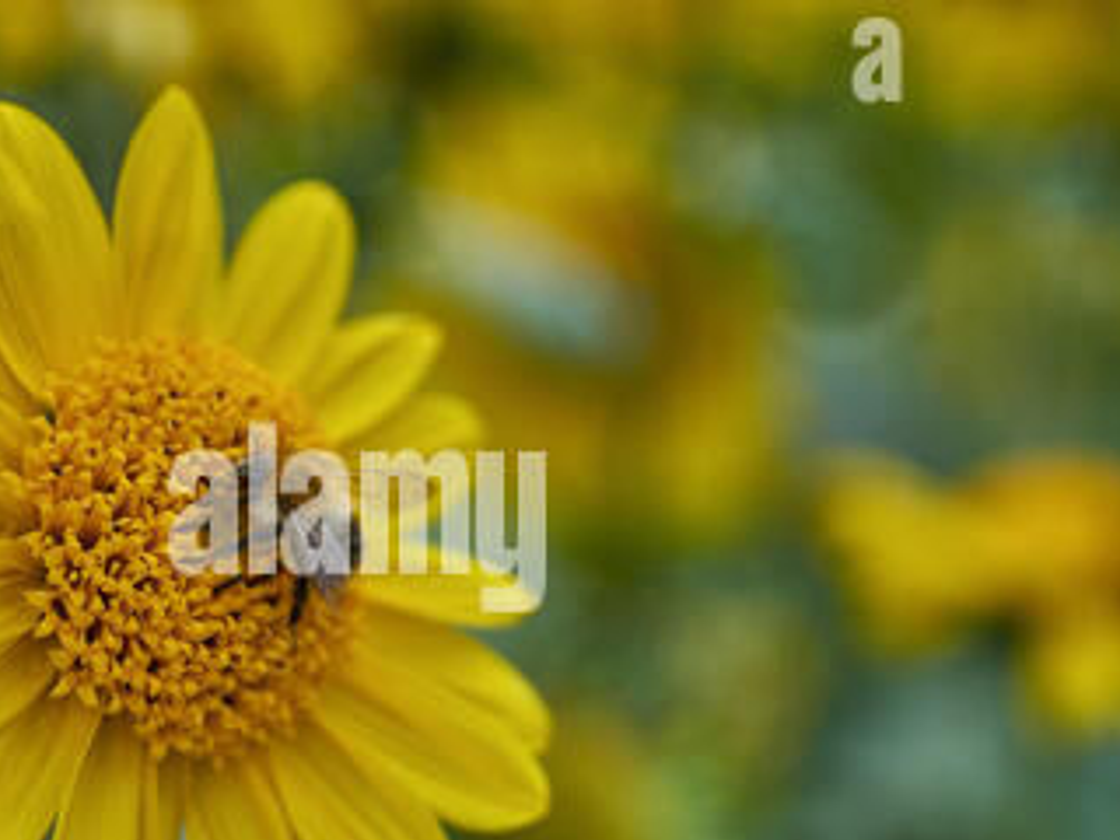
open gripper how much for the yellow disc floret at (x=127, y=568) in centimeters?
2.3 cm.
please estimate depth for the bee at (x=299, y=544)
Answer in centimeters.
19.8 cm.
